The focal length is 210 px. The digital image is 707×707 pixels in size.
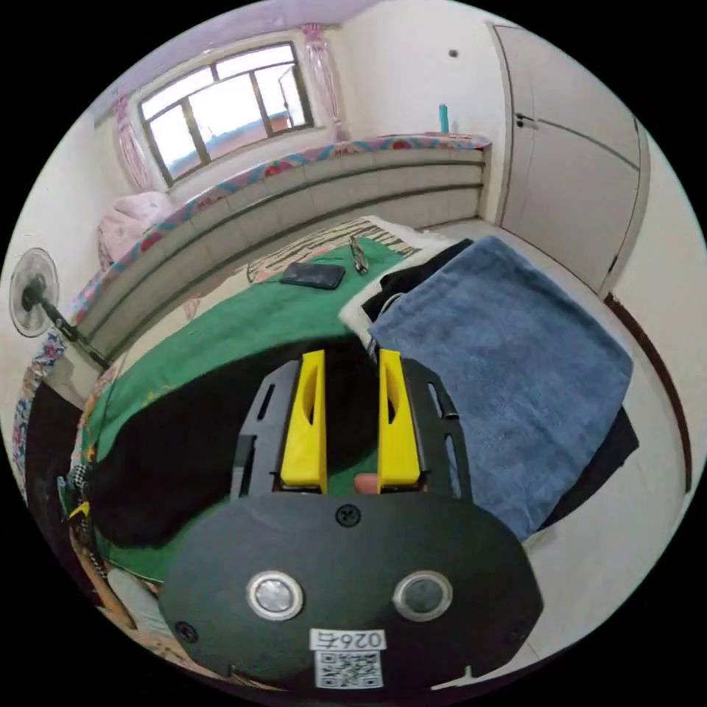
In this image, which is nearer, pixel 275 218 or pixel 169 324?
pixel 169 324

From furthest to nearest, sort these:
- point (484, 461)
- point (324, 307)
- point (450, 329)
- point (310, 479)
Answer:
point (324, 307), point (450, 329), point (484, 461), point (310, 479)

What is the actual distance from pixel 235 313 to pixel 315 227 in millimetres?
977

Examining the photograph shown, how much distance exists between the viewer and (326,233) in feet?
2.512

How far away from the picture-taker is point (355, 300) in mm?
425

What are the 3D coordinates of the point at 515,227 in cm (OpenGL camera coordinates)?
(151.4, 122.5, -133.3)

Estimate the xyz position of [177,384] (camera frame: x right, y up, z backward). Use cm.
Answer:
(-49.8, -7.2, -45.6)

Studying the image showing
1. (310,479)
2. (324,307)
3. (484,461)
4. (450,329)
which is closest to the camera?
(310,479)

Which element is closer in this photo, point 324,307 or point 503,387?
point 503,387

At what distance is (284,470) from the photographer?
0.061 metres

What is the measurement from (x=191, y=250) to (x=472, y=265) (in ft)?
4.716

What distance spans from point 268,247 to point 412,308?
3.992ft

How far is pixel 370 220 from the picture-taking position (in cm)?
77.0

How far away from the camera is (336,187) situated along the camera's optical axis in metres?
1.045

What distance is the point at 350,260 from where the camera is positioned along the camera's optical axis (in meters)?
0.589

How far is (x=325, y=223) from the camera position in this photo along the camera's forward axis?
120.7cm

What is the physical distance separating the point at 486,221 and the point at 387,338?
7.458 feet

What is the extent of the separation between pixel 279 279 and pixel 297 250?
225mm

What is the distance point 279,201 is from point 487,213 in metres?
1.931

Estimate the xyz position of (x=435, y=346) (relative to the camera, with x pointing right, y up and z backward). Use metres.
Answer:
(0.124, 0.018, -0.296)

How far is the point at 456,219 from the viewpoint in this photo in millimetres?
1570

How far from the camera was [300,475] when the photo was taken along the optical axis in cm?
6.0

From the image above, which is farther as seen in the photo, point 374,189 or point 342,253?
point 374,189
